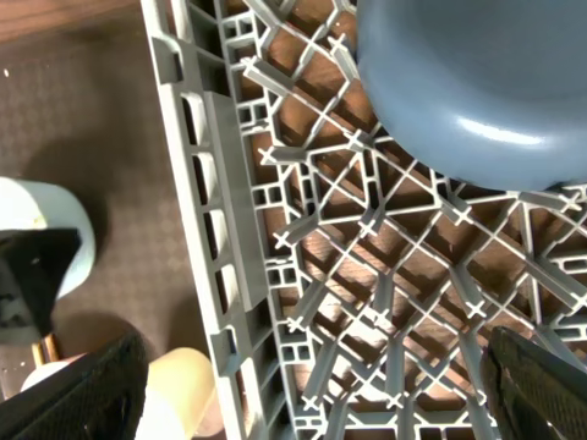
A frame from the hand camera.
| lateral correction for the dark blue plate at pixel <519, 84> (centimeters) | right by 10.0 |
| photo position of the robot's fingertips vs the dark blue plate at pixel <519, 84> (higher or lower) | lower |
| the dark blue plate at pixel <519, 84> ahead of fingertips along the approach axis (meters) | 0.127 |
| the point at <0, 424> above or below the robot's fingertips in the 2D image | below |
